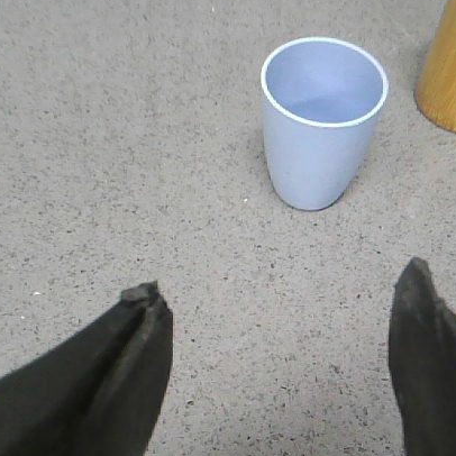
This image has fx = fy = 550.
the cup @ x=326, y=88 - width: 7.0cm
